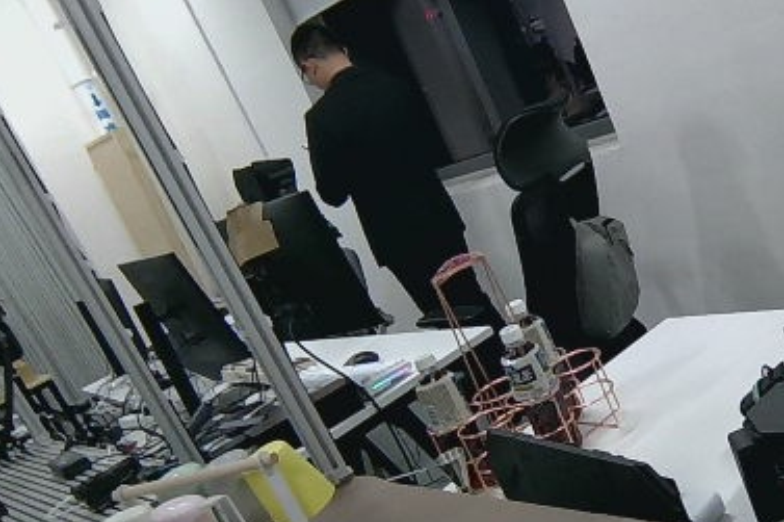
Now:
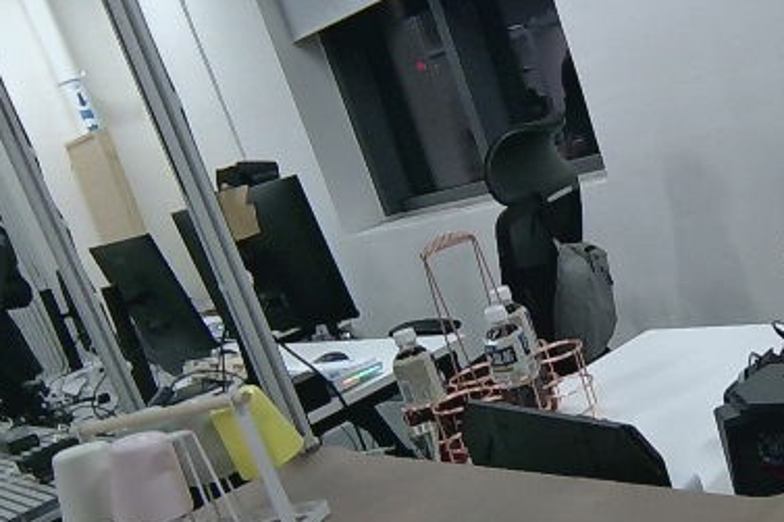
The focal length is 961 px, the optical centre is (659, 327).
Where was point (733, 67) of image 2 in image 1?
[737, 25]
